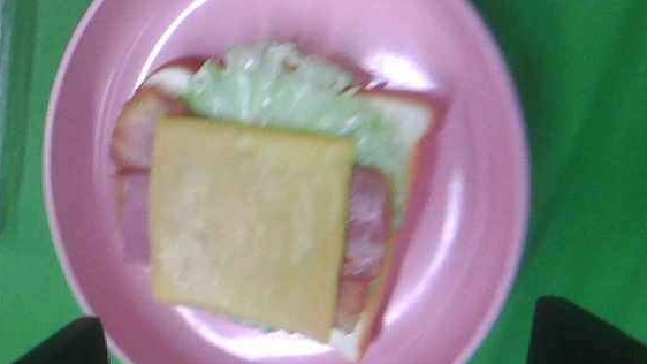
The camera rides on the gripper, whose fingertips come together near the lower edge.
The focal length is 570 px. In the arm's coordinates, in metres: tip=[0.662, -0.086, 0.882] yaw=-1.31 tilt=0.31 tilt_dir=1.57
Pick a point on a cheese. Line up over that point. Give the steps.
Cheese: pixel (250, 203)
Going straight down, the gripper lands at: (382, 210)
Error right in the picture ≈ -0.054 m
Error up in the picture ≈ -0.003 m
Picture right, in the arm's axes = (cos(yaw), sin(yaw)) = (cos(-1.31), sin(-1.31)) = (0.258, -0.966)
Picture up, in the arm's axes = (-sin(yaw), cos(yaw)) = (0.966, 0.258)
Move = error right · picture right + error up · picture up = -0.054 · (0.258, -0.966) + (-0.003) · (0.966, 0.258) = (-0.017, 0.051) m
Goal = tip + move = (0.662, -0.086) + (-0.017, 0.051) = (0.645, -0.035) m
Distance to move = √((-0.017)² + 0.051²) = 0.054 m
Lined up to begin with (within 0.02 m)? 0.054 ≥ 0.02, so no
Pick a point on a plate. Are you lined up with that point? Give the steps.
Plate: pixel (374, 6)
Going straight down, the gripper lands at: (382, 210)
Error right in the picture ≈ -0.013 m
Error up in the picture ≈ 0.073 m
Picture right, in the arm's axes = (cos(yaw), sin(yaw)) = (cos(-1.31), sin(-1.31)) = (0.258, -0.966)
Picture up, in the arm's axes = (-sin(yaw), cos(yaw)) = (0.966, 0.258)
Move = error right · picture right + error up · picture up = -0.013 · (0.258, -0.966) + 0.073 · (0.966, 0.258) = (0.067, 0.031) m
Goal = tip + move = (0.662, -0.086) + (0.067, 0.031) = (0.729, -0.055) m
Distance to move = √(0.067² + 0.031²) = 0.074 m
Lined up (within 0.02 m)? 0.074 ≥ 0.02, so no
